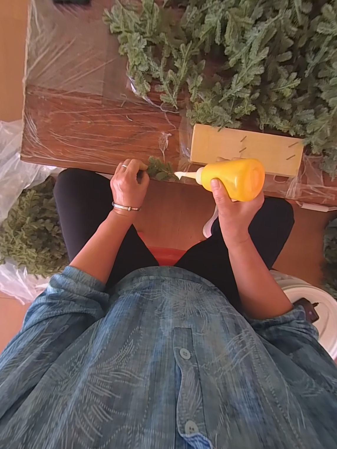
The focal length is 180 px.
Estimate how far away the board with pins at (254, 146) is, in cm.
40.5
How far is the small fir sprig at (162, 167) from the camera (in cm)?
40.8
